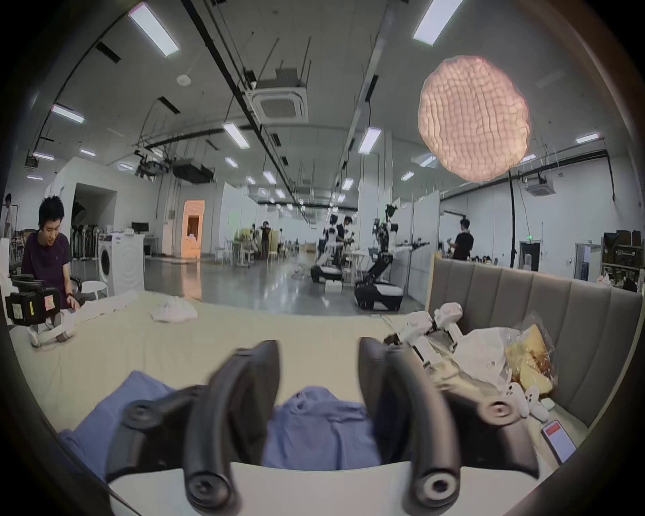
i need the depth for the surface at (346,101)
Options: 5.92 m | 4.08 m | 2.82 m
4.08 m
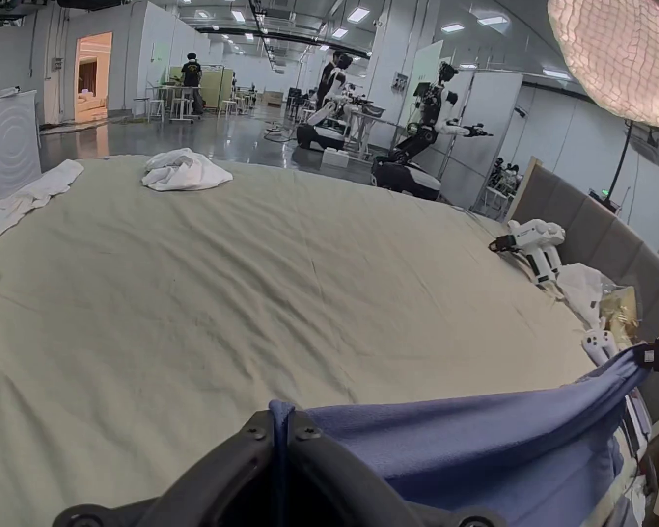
i need the depth for the surface at (125,409)
Options: 0.10 m | 0.06 m | 0.18 m
0.18 m
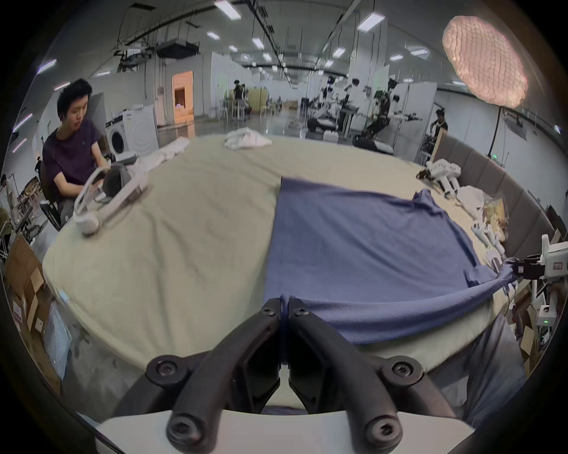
i need the depth for the surface at (188,355)
Options: 0.08 m | 0.27 m | 0.51 m | 0.15 m
0.15 m
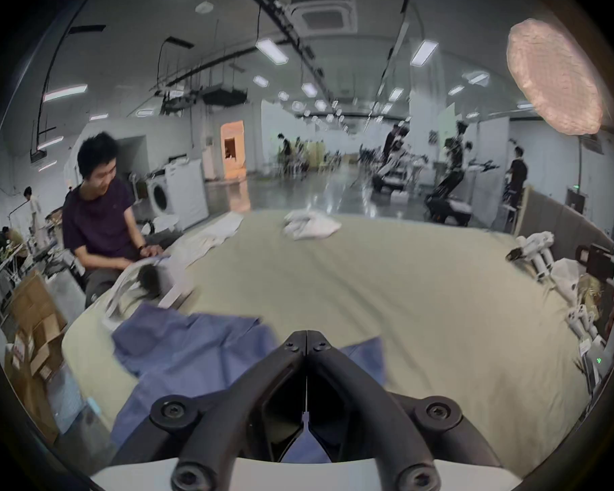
i need the depth for the surface at (328,199)
Options: 3.36 m | 6.00 m | 1.88 m
3.36 m
